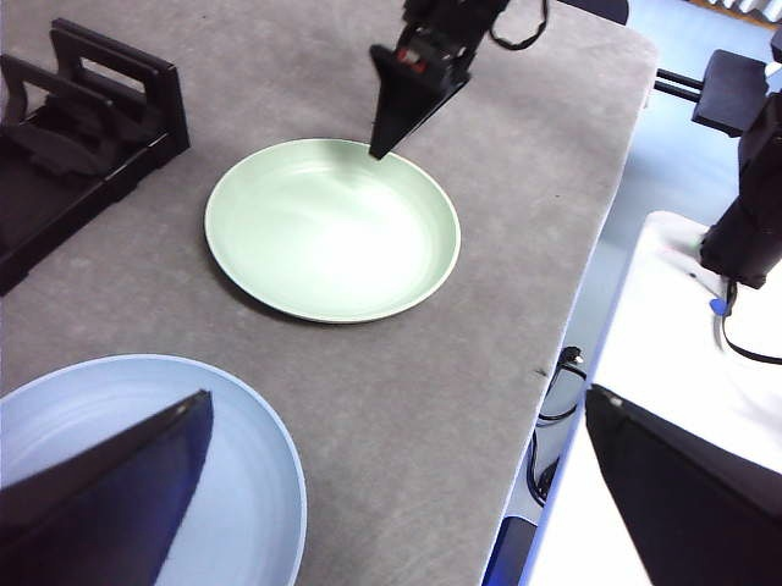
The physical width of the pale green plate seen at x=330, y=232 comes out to 20.4 cm.
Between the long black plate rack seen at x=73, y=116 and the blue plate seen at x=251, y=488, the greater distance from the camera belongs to the long black plate rack.
